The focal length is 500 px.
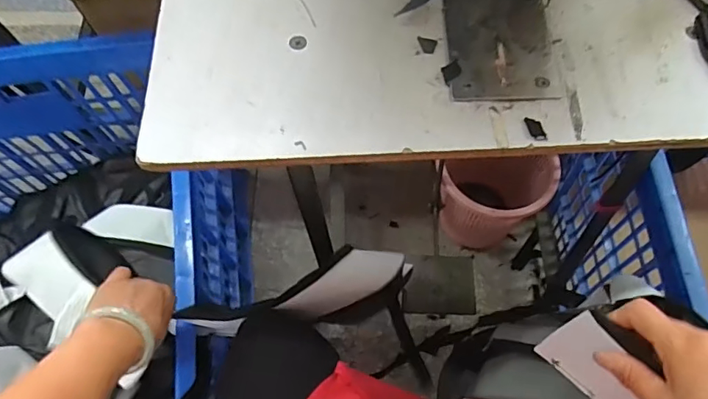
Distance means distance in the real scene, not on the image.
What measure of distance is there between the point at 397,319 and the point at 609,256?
353mm

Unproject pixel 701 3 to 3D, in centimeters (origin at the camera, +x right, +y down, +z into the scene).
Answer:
(31.9, -18.0, 43.4)

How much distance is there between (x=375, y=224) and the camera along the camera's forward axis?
112.6cm

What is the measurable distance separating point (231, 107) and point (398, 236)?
0.729m

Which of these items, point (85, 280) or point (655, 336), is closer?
point (655, 336)

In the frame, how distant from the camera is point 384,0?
18.69 inches

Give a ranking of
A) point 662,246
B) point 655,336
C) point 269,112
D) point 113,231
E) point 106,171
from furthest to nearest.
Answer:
point 106,171 > point 113,231 > point 662,246 > point 269,112 > point 655,336

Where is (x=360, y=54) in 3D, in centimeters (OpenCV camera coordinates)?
(0.8, -12.7, 45.2)

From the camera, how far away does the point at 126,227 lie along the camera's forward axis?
3.091ft

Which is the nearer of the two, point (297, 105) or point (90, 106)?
point (297, 105)

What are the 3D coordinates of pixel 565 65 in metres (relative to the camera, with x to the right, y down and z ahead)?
(0.186, -0.117, 0.427)

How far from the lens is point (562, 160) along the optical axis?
925mm

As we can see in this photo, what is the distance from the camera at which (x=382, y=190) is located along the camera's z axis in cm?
111.2

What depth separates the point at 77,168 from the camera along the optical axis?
3.574 feet

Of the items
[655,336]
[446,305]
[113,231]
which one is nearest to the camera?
[655,336]

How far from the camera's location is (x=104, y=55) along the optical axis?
893 millimetres

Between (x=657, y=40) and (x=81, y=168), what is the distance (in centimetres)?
104.7

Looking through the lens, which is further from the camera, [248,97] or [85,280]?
[85,280]

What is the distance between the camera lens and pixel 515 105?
41.3 cm

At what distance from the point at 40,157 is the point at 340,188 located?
1.883 ft

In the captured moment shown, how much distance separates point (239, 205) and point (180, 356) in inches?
20.85

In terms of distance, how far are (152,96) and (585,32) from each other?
38.0 cm

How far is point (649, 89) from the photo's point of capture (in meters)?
0.408
